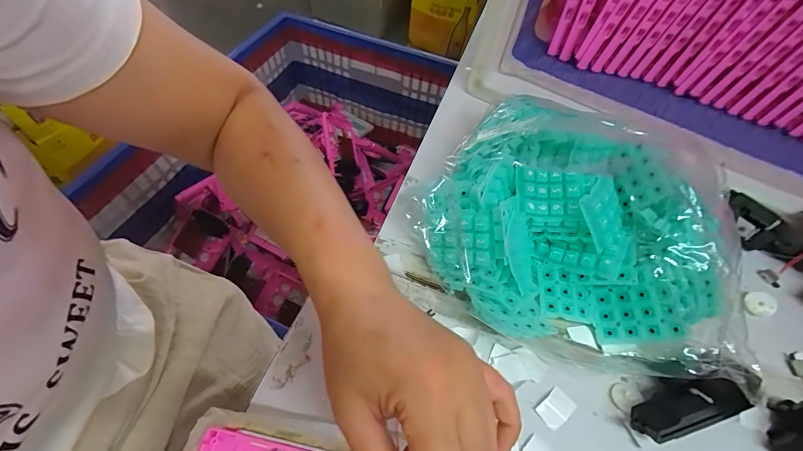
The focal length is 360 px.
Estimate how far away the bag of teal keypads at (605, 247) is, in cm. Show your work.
Edges: (406, 190), (741, 276)
Actual size ~ 29.7 cm
Apparent size = sqrt((741 - 406)**2 + (276 - 190)**2) = 346 px
Distance from the camera = focal length * actual size / apparent size = 360 * 29.7 / 346 = 30.9 cm
